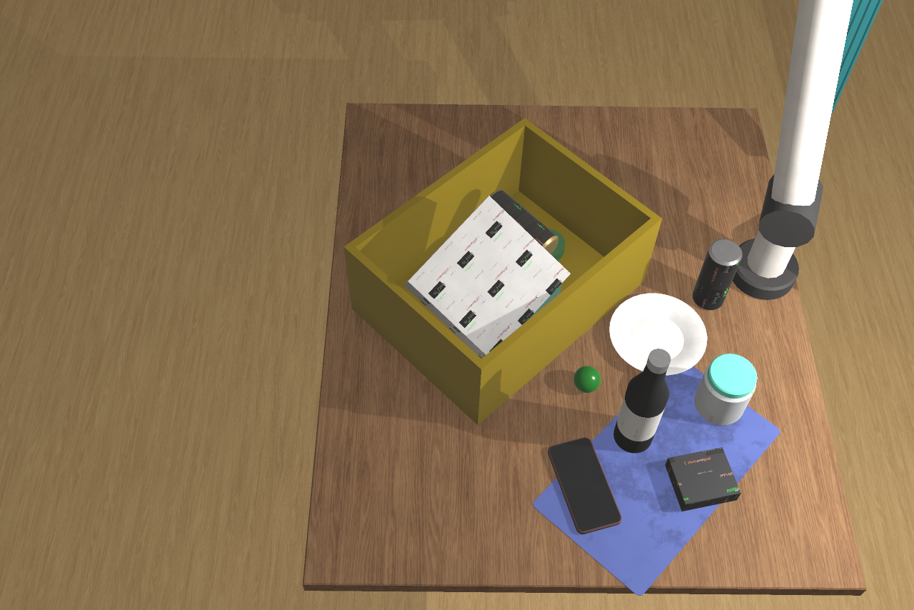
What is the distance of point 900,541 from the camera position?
246.3 cm

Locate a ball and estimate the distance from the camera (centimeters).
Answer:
(587, 379), 157.2 centimeters

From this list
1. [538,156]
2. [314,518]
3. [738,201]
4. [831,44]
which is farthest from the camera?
[738,201]

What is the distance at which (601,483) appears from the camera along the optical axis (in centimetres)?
150.7

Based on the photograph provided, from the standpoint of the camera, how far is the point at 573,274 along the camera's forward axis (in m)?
1.731

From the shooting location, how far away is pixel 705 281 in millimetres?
1640

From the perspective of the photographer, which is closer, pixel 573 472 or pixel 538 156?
pixel 573 472

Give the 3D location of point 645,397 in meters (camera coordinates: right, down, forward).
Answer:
(0.264, 0.130, 1.419)

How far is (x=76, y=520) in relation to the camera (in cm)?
246.3

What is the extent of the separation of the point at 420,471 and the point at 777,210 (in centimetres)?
67.3

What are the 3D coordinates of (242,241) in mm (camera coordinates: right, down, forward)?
(-627, -185, 2951)

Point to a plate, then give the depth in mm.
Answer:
[658,330], 1667 mm

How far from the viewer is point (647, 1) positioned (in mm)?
3581

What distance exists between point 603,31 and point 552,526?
7.892ft

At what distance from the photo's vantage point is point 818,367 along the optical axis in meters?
2.737

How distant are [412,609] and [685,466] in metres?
1.066

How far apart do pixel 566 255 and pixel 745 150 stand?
0.434 metres

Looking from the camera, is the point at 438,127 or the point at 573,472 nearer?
the point at 573,472

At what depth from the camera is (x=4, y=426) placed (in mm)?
2604
